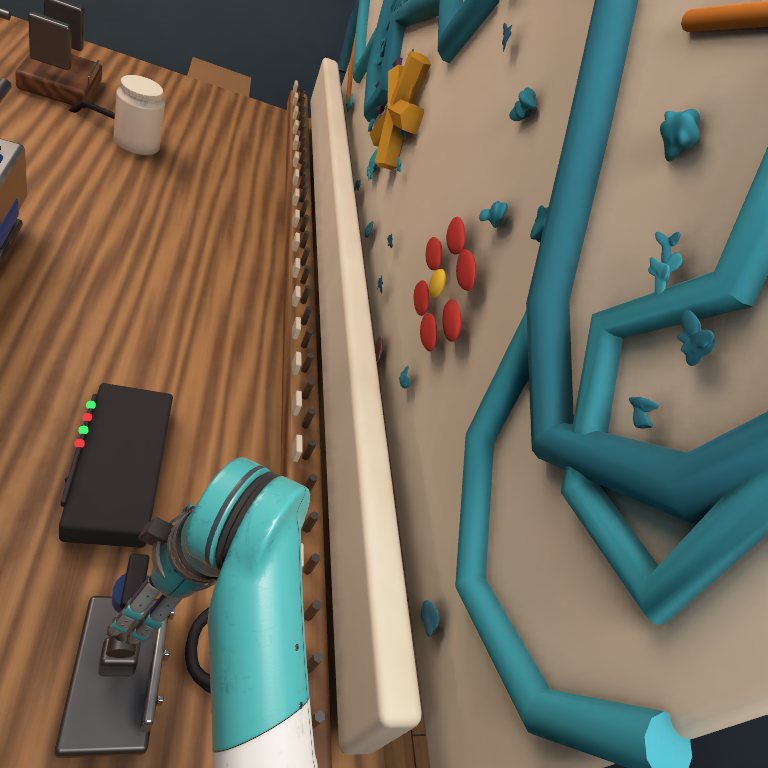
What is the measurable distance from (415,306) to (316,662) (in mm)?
610

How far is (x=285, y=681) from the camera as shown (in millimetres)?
368

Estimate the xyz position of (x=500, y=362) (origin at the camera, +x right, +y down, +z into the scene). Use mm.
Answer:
(163, -30, 819)

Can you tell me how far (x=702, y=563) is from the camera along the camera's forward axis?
450 millimetres

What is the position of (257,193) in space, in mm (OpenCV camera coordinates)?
(-418, -630, 1931)

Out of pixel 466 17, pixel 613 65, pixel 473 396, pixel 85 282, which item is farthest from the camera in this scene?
pixel 85 282

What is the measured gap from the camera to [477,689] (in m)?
0.731

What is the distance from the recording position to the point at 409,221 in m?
1.276

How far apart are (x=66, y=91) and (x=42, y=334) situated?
1016 millimetres

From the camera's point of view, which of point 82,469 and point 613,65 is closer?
point 613,65

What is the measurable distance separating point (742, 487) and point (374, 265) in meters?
1.136

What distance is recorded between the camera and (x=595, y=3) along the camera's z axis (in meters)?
0.701

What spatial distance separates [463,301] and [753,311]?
524 mm

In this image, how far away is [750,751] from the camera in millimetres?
1235

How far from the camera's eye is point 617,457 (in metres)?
0.536

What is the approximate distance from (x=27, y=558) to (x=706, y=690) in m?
0.979

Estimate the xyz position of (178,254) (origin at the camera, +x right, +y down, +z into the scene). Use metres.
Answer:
(-0.558, -0.352, 1.586)

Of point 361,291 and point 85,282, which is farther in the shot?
point 85,282

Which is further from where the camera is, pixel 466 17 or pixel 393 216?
pixel 393 216

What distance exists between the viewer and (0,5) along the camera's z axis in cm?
289.4

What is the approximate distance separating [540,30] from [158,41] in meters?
2.915

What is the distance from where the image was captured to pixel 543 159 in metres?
0.808

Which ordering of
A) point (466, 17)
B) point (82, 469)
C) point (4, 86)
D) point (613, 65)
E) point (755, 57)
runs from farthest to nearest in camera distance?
point (4, 86)
point (466, 17)
point (82, 469)
point (613, 65)
point (755, 57)
